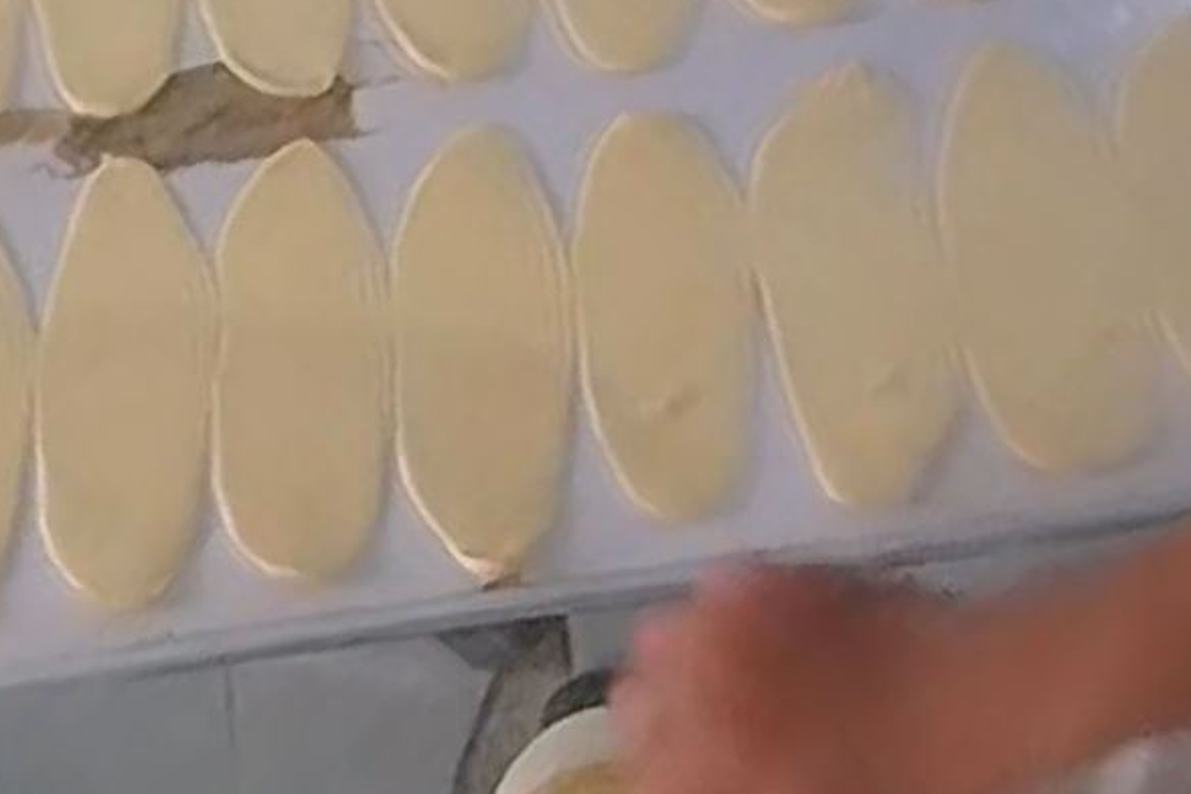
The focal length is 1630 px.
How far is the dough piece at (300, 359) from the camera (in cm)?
70.3
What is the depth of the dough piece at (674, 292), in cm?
70.4
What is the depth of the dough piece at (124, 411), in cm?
71.1
